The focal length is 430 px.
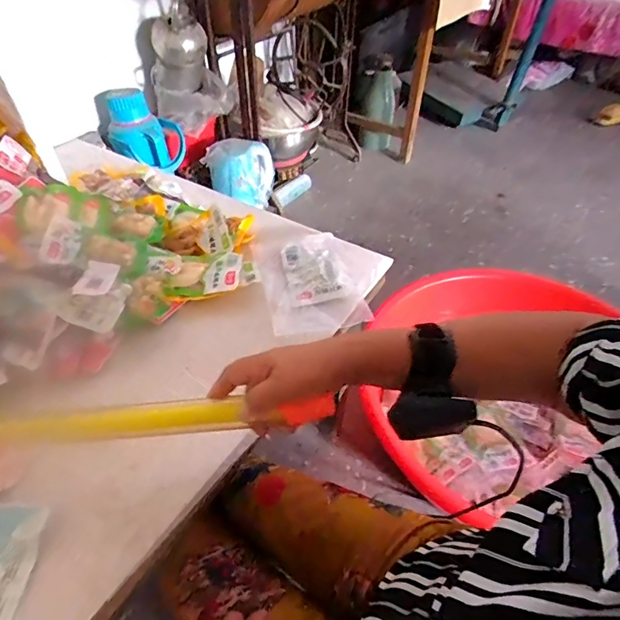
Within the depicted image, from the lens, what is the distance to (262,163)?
1.368 metres

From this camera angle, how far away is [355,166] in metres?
1.778

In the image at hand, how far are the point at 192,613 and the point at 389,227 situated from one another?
4.544 ft

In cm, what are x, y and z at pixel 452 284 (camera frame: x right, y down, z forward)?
(34.3, -6.1, 106.0)

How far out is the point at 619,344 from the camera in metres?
0.313

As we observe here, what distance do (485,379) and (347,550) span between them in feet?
0.870

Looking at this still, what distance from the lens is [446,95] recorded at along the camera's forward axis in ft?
6.521

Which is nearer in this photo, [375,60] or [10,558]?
[10,558]

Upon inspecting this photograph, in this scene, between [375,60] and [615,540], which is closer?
[615,540]

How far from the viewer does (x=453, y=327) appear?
39.8cm

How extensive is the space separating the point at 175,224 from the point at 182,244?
0.173ft

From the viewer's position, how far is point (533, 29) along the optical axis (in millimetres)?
2316

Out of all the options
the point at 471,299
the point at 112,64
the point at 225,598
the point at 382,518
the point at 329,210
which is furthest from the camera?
the point at 329,210

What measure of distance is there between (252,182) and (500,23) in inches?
66.71

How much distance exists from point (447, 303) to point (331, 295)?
0.593 m

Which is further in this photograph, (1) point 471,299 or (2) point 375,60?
(2) point 375,60

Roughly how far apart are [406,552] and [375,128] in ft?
5.545

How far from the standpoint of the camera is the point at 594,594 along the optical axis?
20.5cm

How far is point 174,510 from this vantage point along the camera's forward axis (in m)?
0.402

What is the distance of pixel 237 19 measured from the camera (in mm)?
1153

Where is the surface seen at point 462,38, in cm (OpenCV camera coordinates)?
(71.5, -128.3, 209.7)

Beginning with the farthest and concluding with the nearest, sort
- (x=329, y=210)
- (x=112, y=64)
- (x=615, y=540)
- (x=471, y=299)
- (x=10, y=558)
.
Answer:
(x=329, y=210) > (x=112, y=64) > (x=471, y=299) > (x=10, y=558) > (x=615, y=540)

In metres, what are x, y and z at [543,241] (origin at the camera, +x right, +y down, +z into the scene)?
(0.762, -0.223, 1.453)
